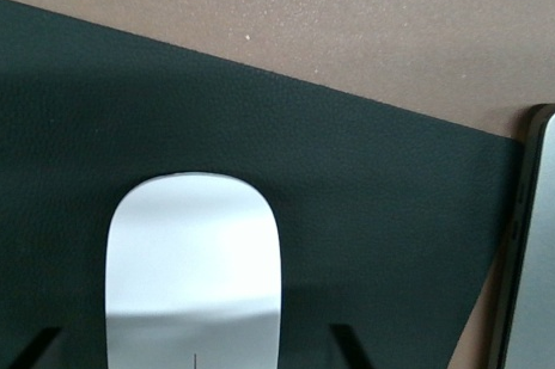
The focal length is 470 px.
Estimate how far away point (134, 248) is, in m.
0.15
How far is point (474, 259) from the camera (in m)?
0.18
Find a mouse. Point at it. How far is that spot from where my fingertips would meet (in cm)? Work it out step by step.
Where the fingertips would meet: pixel (199, 336), depth ≈ 16.4 cm
Mouse: pixel (193, 306), depth ≈ 15.0 cm
Ahead = object depth − fingertip depth = 15.0 − 16.4 = -1.4 cm
Right of the fingertips ≈ -0.1 cm
Down from the fingertips ≈ -1.5 cm
Total distance = √(ahead² + right² + down²) = √((-1.4)² + (-0.1)² + (-1.5)²) = 2.1 cm
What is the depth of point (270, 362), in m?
0.16
